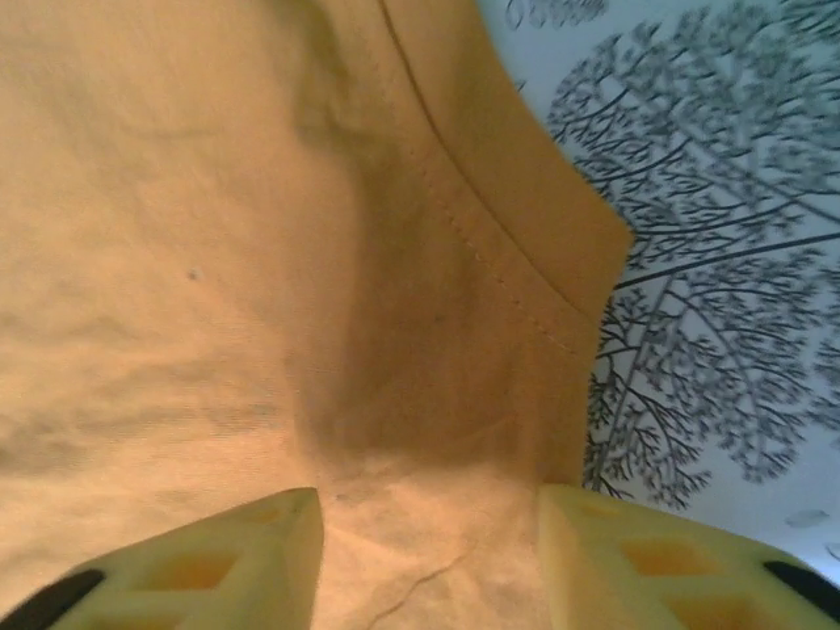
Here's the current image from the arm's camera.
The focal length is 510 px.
**what in-plane offset gets the end effector aligned with the cloth at pixel <305, 256> in the wrist cam view
Use inches. Reply in plain English.**
1.0 inches left and 1.4 inches up to line up with the cloth at pixel <305, 256>.

